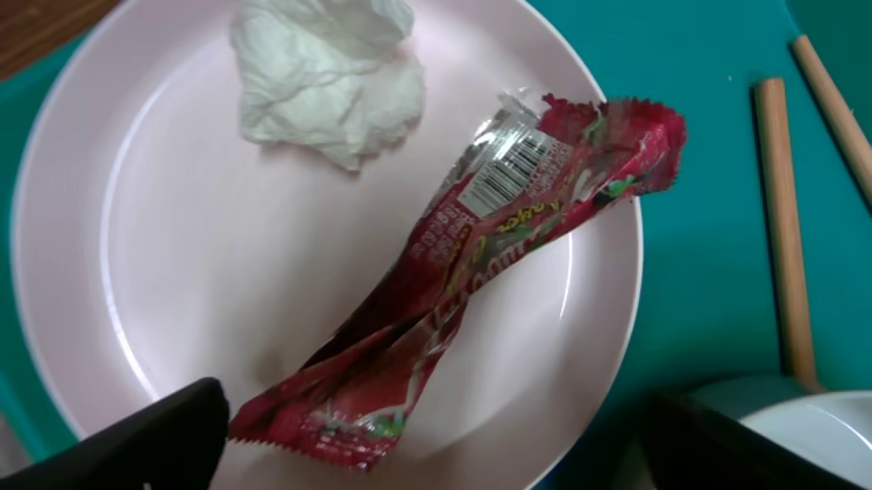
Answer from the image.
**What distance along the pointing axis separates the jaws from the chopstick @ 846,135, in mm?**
Depth-wise, along the approach, the chopstick @ 846,135 lies in front of the fingers by 75 millimetres.

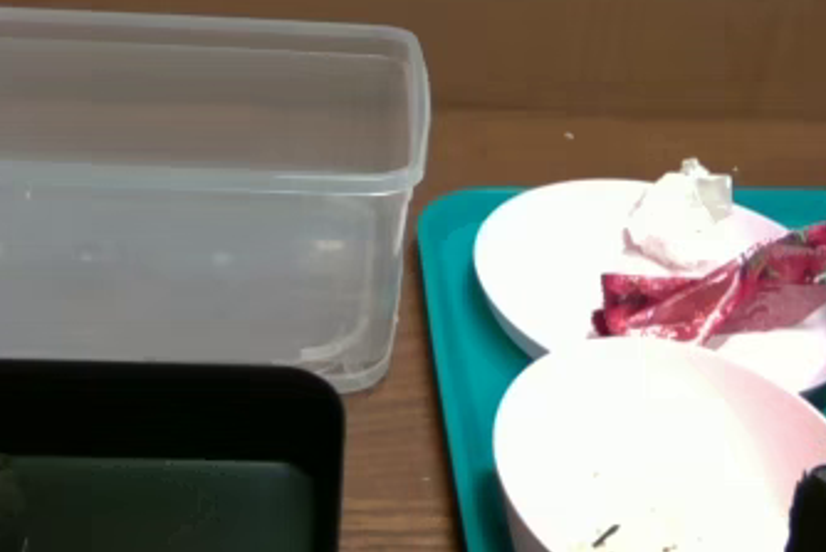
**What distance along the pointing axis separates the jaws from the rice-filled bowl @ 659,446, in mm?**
Depth-wise, along the approach, the rice-filled bowl @ 659,446 lies in front of the fingers by 164 millimetres.

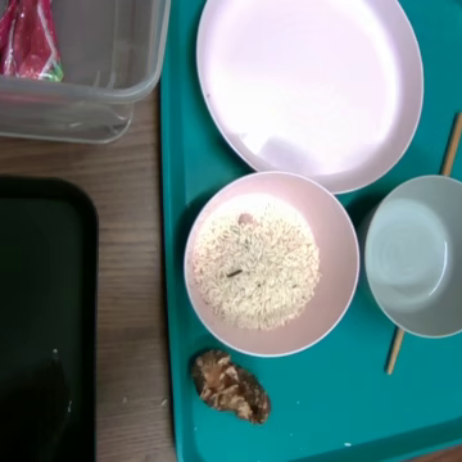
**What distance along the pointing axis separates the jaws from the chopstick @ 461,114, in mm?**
Depth-wise, along the approach, the chopstick @ 461,114 lies in front of the fingers by 316 millimetres.

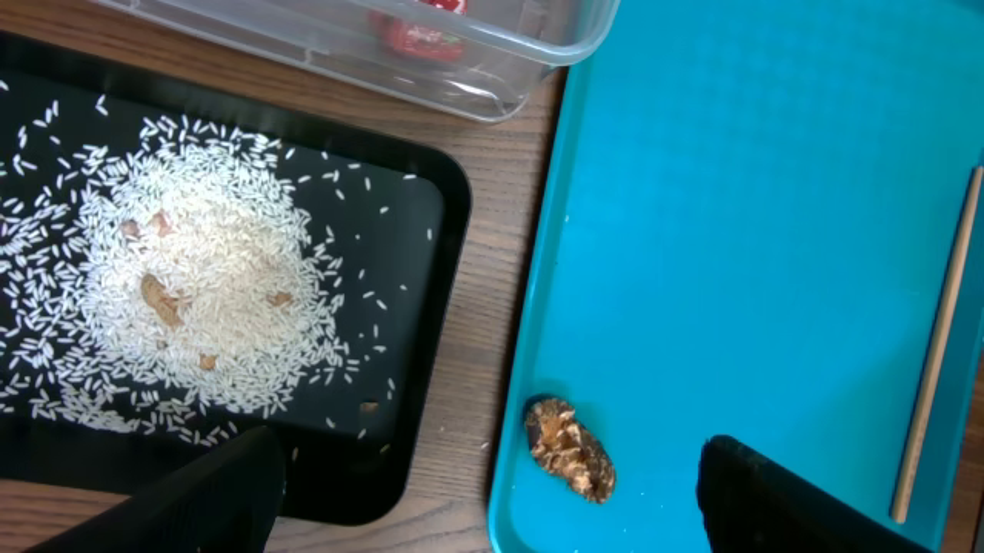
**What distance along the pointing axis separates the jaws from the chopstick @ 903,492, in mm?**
Depth-wise, along the approach, the chopstick @ 903,492 lies in front of the fingers by 164 millimetres.

